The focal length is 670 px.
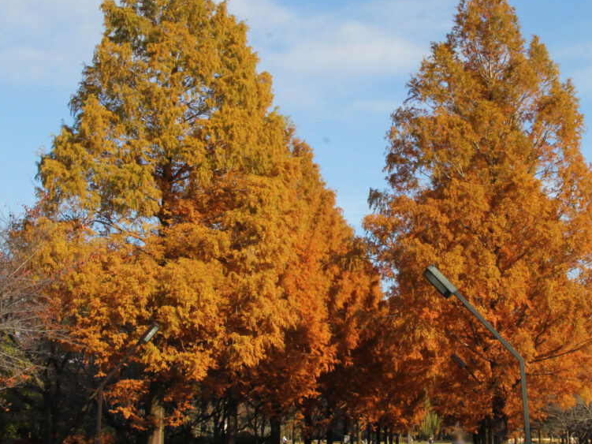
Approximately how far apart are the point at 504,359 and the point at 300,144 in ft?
51.5

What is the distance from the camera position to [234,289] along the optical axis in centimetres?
1870

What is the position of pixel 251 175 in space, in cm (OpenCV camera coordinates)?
(-127, -135, 1949)

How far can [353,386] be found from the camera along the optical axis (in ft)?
113

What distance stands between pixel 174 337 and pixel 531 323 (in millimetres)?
9974

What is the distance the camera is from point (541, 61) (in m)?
20.1

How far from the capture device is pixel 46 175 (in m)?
18.2

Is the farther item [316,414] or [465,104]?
[316,414]

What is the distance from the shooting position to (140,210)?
18605mm

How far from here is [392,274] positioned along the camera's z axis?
1948cm

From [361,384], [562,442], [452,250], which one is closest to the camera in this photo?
[452,250]

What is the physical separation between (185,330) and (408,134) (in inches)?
350

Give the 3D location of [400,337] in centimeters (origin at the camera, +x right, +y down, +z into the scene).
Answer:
(285, 316, 1819)

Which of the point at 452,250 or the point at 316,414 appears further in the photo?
the point at 316,414

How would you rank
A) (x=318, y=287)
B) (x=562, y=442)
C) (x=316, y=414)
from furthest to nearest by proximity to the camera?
1. (x=562, y=442)
2. (x=316, y=414)
3. (x=318, y=287)

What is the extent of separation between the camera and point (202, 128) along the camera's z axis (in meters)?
19.3

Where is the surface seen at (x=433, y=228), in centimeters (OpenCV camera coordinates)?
(389, 18, 1875)

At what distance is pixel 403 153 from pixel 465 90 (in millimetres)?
2774

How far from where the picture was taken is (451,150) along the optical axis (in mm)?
19912

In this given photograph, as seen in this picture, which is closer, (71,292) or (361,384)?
(71,292)

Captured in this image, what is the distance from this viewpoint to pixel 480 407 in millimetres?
18500

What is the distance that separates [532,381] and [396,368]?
40.6ft

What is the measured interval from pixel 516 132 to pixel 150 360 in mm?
12282
